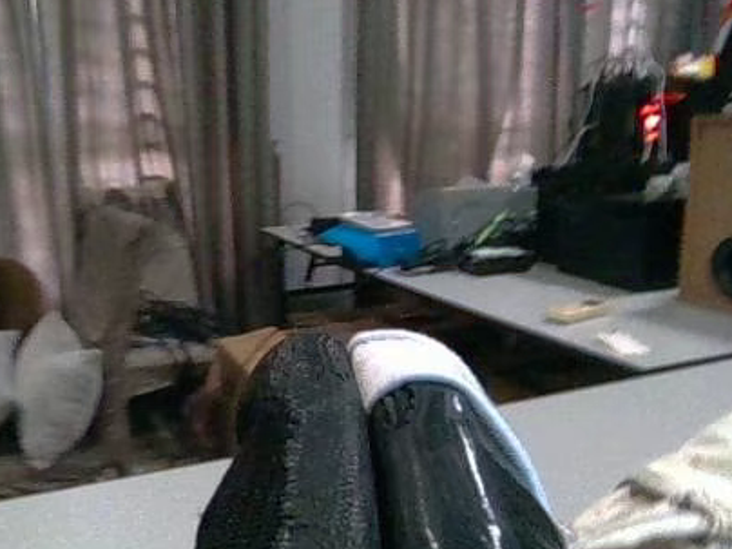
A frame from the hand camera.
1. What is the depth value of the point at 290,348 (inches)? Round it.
4
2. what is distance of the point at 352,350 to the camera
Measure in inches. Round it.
4
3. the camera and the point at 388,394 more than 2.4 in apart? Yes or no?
Yes
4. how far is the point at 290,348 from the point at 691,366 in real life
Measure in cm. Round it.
107
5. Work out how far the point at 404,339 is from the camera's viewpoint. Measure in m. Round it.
0.10
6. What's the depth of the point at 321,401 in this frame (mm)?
79
